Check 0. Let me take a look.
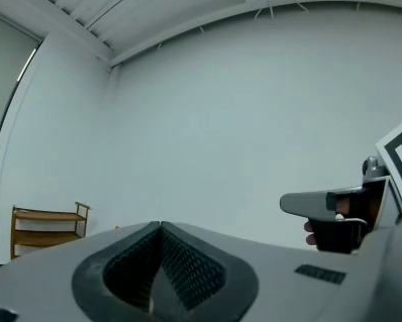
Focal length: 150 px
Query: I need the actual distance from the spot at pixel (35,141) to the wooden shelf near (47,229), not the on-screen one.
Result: 37.2 inches
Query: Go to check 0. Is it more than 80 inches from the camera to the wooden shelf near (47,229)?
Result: no
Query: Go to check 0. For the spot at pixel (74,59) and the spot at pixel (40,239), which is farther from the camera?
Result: the spot at pixel (74,59)
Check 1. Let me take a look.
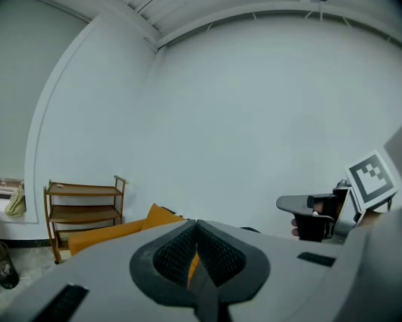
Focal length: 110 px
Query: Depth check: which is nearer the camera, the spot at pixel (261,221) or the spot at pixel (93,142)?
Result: the spot at pixel (261,221)
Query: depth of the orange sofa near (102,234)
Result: 17.9 inches
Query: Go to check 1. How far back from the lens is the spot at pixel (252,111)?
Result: 27.1 inches
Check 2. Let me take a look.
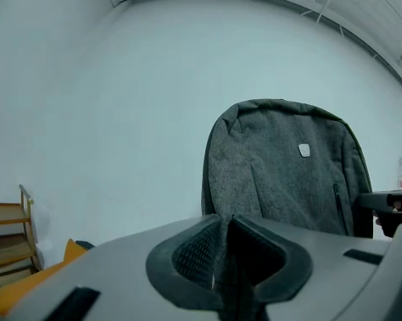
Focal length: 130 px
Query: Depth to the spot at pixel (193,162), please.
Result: 21.0 inches
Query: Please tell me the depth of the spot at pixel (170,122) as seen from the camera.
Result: 22.0 inches
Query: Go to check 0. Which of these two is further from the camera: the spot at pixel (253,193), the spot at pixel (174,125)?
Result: the spot at pixel (174,125)
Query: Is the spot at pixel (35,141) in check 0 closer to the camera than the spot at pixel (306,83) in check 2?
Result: no
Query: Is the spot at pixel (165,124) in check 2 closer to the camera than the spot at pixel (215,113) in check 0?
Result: yes
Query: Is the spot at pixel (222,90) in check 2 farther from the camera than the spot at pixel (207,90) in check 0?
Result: no
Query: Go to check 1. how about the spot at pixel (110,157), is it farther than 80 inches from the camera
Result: no
